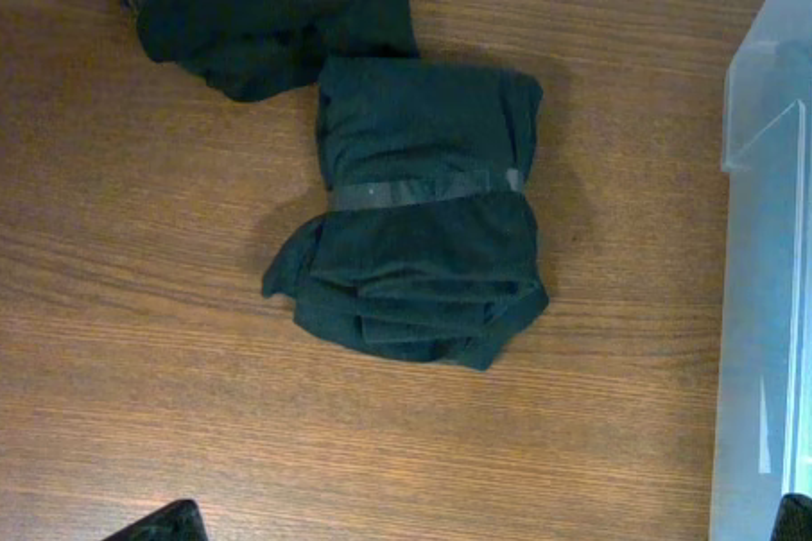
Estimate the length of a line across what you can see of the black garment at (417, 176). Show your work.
True size ≈ 15.0 cm
Endpoints: (398, 359), (429, 66)
Apparent size = √((429 − 398)² + (359 − 66)²) = 295 px
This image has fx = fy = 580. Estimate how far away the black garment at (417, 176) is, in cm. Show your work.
Distance from the camera = focal length × true size / apparent size = 580 × 15.0 / 295 = 29.5 cm
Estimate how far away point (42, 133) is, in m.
0.332
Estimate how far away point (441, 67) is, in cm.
29.9
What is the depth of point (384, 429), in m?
0.316
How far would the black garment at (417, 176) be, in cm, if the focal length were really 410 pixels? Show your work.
Distance from the camera = focal length × true size / apparent size = 410 × 15.0 / 295 = 20.8 cm
